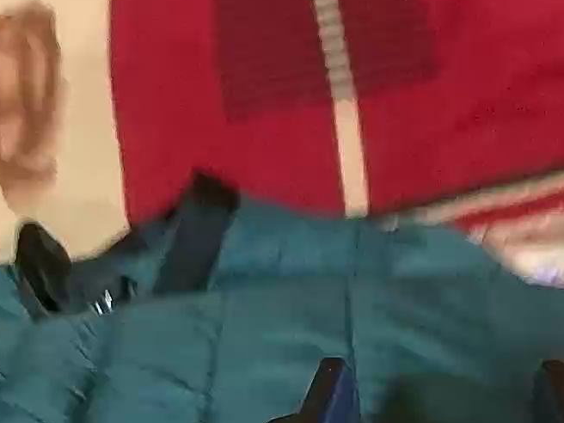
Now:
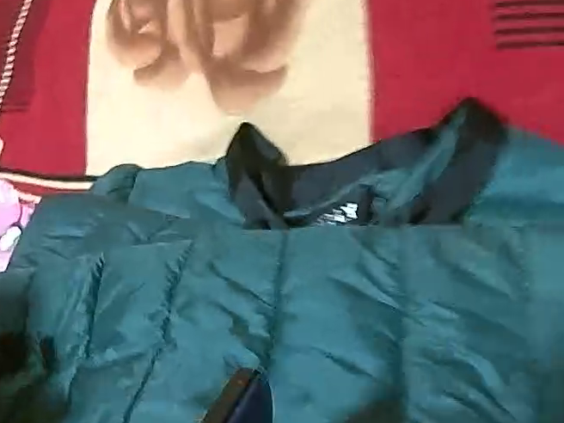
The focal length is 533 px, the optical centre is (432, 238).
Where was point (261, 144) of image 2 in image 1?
[45, 238]
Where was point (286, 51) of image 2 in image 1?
[53, 146]
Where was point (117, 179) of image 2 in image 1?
out of view
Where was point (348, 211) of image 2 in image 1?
[106, 301]
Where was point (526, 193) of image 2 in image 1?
[254, 265]
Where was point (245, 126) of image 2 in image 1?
[27, 225]
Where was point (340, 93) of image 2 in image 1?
[98, 182]
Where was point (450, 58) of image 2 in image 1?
[188, 135]
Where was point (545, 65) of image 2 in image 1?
[277, 129]
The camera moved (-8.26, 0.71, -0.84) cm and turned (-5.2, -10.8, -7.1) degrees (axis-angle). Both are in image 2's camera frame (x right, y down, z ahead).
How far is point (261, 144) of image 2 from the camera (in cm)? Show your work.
Same point in image 1: (45, 238)
Lens distortion: too large to triangulate
Depth by eye ≈ 32.4 cm
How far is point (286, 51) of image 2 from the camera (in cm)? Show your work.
Same point in image 1: (53, 146)
Lens distortion: too large to triangulate
Depth by eye ≈ 31.1 cm
